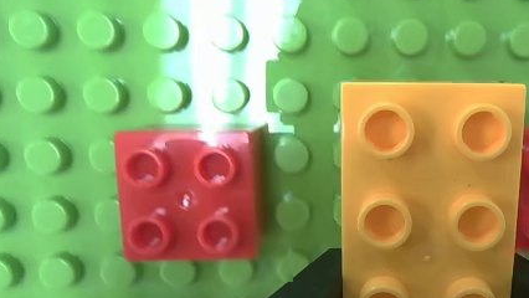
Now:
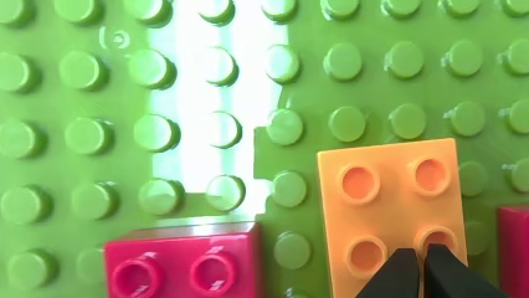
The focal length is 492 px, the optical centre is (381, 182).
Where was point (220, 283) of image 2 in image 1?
[222, 178]
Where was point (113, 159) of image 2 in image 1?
[123, 55]
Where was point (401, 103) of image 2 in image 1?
[405, 19]
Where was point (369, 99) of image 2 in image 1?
[373, 13]
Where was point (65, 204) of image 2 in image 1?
[77, 96]
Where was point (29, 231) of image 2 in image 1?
[43, 120]
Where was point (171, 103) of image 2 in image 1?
[180, 4]
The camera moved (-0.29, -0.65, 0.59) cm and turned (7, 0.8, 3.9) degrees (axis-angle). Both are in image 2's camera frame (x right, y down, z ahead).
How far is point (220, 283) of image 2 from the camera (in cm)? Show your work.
Match in image 1: (222, 178)
Lens distortion: small
Without the rotation = (222, 178) rotated by (-7, -0.8, -3.9) degrees = (215, 250)
Shift in y = 250 - 283 = -33 px
Pixels from centre = 250 - 182 = 68 px
Depth = (focal length × move down - pixels from centre × move ahead) / shift = (492 × (-0.65) - 68 × 0.59) / (-33) = (-319.8 - 40.12) / (-33) = -359.92 / (-33) = 10.9 cm
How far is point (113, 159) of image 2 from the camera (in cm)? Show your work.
Match in image 1: (123, 55)
Lens distortion: small
Without the rotation = (123, 55) rotated by (-7, -0.8, -3.9) degrees = (114, 134)
Shift in y = 134 - 159 = -25 px
Pixels from centre = 134 - 182 = -48 px
Depth = (focal length × move down - pixels from centre × move ahead) / shift = (492 × (-0.65) - (-48) × 0.59) / (-25) = (-319.8 - (-28.32)) / (-25) = -291.48 / (-25) = 11.7 cm
